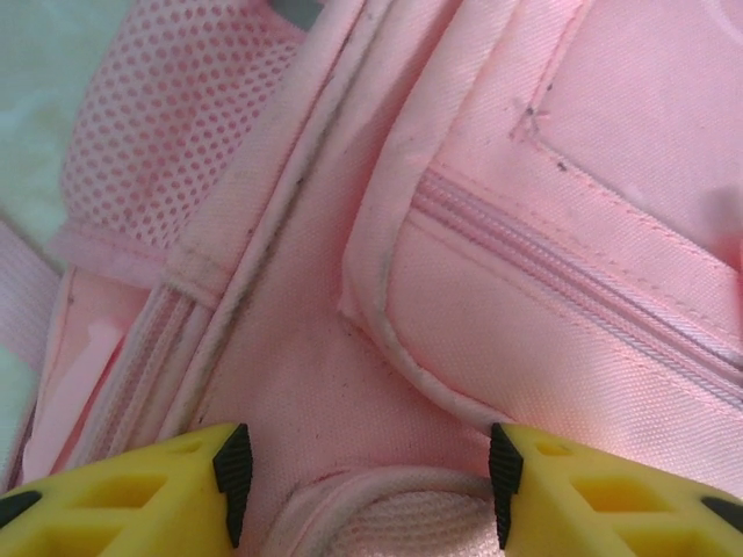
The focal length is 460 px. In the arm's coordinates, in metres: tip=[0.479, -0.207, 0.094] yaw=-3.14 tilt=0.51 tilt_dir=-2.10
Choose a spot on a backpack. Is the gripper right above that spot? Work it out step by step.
Backpack: pixel (546, 313)
Going straight down, the gripper lands at: (367, 448)
Error right in the picture ≈ 0.038 m
Error up in the picture ≈ 0.027 m
Picture right, in the arm's axes = (cos(yaw), sin(yaw)) = (cos(-3.14), sin(-3.14)) = (-1.000, -0.002)
Picture up, in the arm's axes = (-sin(yaw), cos(yaw)) = (0.002, -1.000)
Move = error right × picture right + error up × picture up = 0.038 × (-1.000, -0.002) + 0.027 × (0.002, -1.000) = (-0.038, -0.027) m
Target = tip + move = (0.479, -0.207) + (-0.038, -0.027) = (0.441, -0.234) m
Length of the move = √((-0.038)² + (-0.027)²) = 0.047 m
Lined up (within 0.02 m)? 0.047 ≥ 0.02, so no
